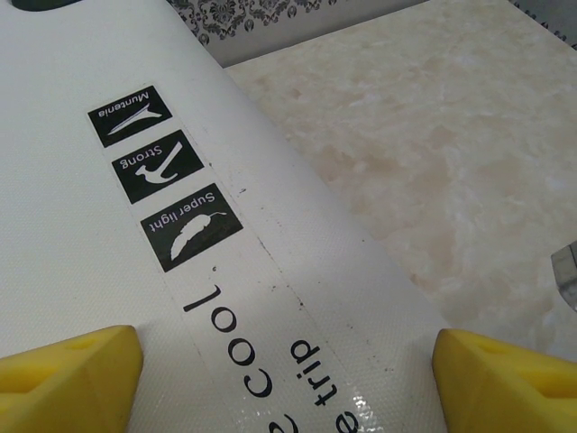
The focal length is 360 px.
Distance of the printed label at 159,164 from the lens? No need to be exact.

The camera is 12 cm from the printed label at 159,164.

